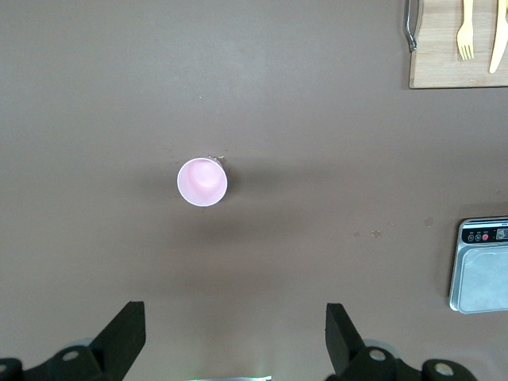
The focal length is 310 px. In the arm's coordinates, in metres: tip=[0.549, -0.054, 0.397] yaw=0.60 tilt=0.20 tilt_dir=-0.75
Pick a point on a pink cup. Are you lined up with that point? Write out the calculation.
Pink cup: at (202, 180)
Where the gripper would land: (240, 164)
Error right in the picture ≈ -0.065 m
Error up in the picture ≈ -0.021 m
Picture right, in the arm's axes = (cos(yaw), sin(yaw)) = (cos(0.60), sin(0.60)) = (0.825, 0.565)
Picture up, in the arm's axes = (-sin(yaw), cos(yaw)) = (-0.565, 0.825)
Move = error right × picture right + error up × picture up = -0.065 × (0.825, 0.565) + (-0.021) × (-0.565, 0.825) = (-0.042, -0.054) m
Goal = tip + move = (0.549, -0.054) + (-0.042, -0.054) = (0.507, -0.108) m
Distance to move = √((-0.042)² + (-0.054)²) = 0.068 m
Lined up (within 0.02 m)? 0.068 ≥ 0.02, so no
